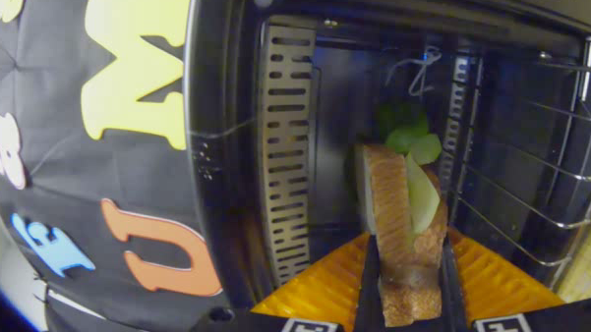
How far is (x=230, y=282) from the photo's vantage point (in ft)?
0.394

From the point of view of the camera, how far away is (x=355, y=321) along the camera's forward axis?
8.1cm

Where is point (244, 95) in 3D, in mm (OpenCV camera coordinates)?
(-16, -23, 94)

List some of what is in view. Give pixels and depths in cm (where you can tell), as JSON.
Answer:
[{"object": "sandwich", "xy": [405, 222]}, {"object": "ribbed orange tray", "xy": [499, 286], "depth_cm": 8.1}, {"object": "toaster oven", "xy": [395, 45]}, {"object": "wire rack", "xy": [543, 153]}]

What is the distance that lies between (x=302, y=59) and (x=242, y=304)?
11.8cm

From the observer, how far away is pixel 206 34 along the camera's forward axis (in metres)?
0.077

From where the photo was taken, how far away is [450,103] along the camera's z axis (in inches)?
7.55

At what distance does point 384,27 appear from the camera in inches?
3.43

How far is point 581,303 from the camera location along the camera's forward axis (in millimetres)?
52

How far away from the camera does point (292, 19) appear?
85 mm

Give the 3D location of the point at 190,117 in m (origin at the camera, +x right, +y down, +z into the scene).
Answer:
(-0.032, -0.014, 0.089)

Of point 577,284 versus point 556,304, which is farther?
point 577,284

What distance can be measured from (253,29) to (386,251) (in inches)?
4.09

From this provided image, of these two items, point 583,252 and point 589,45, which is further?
point 583,252

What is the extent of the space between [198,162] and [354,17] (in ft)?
0.226

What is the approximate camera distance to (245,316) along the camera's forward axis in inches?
3.19

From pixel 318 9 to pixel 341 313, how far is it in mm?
102

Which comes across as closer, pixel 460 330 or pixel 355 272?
pixel 460 330
